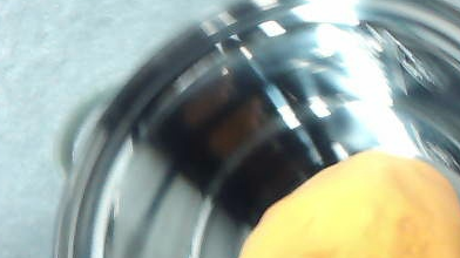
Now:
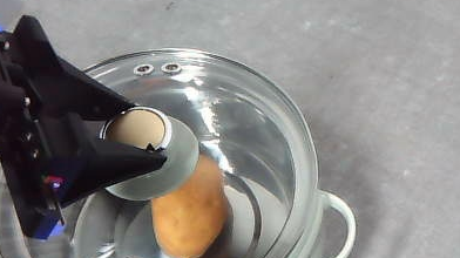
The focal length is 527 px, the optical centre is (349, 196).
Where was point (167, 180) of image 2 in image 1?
hidden
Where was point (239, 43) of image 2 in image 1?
out of view
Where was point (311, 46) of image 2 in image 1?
out of view
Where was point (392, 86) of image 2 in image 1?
out of view
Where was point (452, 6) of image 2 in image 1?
out of view
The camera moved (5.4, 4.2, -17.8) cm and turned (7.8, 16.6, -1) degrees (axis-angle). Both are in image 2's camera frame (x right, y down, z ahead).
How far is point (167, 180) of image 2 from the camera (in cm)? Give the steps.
Match in image 1: hidden, so can't triangulate
Depth ≈ 36.1 cm
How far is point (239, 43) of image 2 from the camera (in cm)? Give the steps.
Match in image 1: out of view, so can't triangulate
Depth ≈ 64.9 cm
